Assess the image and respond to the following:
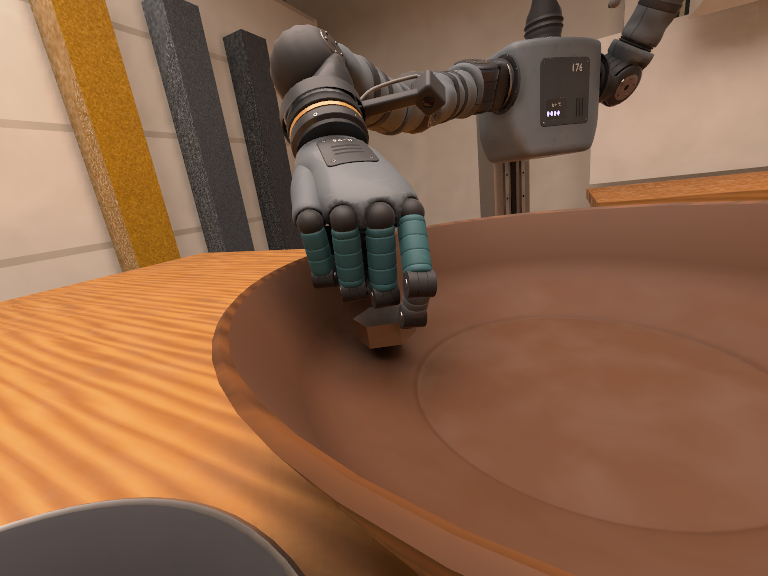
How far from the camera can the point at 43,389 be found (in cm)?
30.9

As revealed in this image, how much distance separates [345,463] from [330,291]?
0.511 ft

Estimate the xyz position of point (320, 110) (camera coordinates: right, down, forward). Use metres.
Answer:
(-0.044, -0.122, 0.235)

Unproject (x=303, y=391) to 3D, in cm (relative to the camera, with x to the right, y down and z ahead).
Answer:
(-3.9, 5.1, 16.8)

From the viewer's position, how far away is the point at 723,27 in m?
1.574

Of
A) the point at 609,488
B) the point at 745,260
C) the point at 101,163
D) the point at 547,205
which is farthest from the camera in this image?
the point at 547,205

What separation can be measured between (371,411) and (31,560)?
132 mm

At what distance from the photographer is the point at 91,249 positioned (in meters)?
1.314

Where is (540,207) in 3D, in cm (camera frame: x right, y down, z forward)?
(117.2, -60.3, 256.7)

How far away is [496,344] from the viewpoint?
0.270 meters

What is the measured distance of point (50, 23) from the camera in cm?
113.0

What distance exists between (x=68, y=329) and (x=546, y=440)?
2.012 ft

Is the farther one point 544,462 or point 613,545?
point 544,462

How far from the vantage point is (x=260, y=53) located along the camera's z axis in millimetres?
1835

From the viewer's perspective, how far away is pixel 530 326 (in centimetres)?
29.4

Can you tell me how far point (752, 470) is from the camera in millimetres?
140

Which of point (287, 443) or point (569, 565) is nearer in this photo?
point (287, 443)

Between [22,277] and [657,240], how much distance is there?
66.20 inches

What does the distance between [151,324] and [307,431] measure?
1.437 feet

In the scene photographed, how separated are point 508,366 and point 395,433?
0.107m

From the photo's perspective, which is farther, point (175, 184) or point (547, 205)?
point (547, 205)

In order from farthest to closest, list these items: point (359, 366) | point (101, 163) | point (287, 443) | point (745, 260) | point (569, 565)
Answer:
point (101, 163) > point (745, 260) > point (359, 366) > point (569, 565) > point (287, 443)

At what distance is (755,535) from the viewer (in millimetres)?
114
